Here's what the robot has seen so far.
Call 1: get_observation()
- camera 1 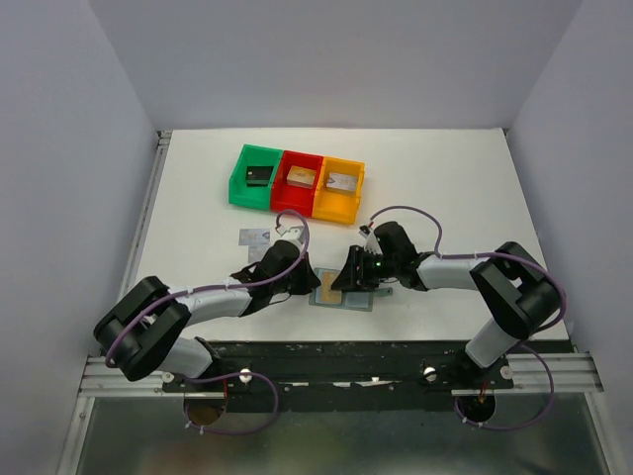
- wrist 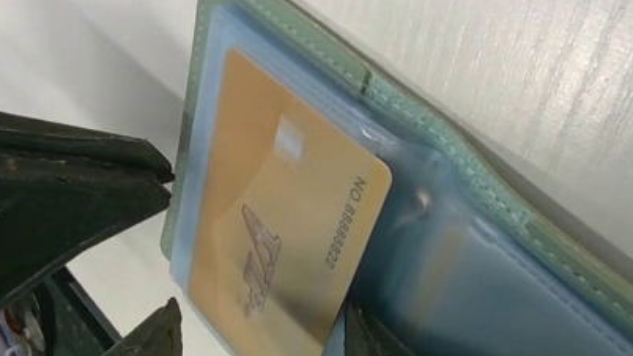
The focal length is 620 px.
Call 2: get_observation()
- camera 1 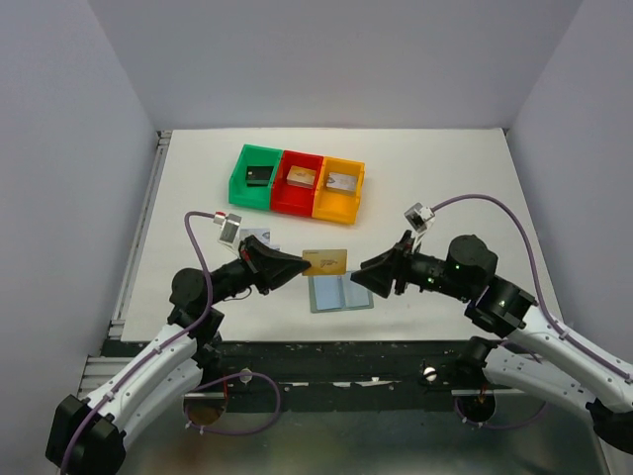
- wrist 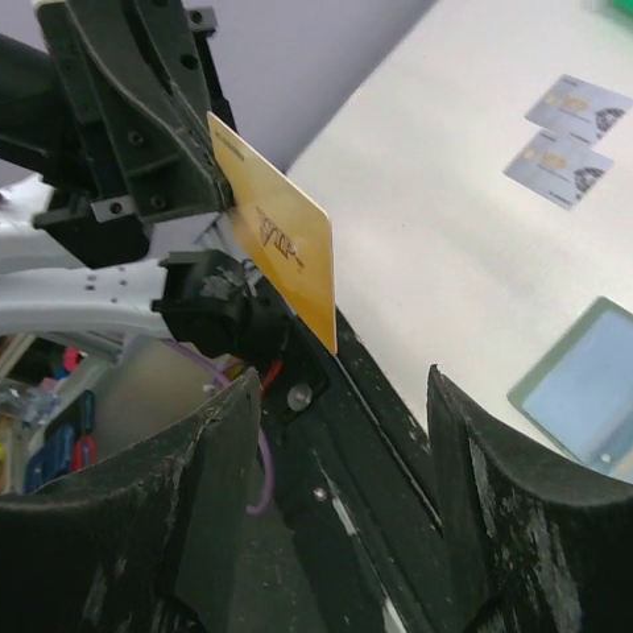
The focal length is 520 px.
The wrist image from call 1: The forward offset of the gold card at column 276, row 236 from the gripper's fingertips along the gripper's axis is 16 mm.
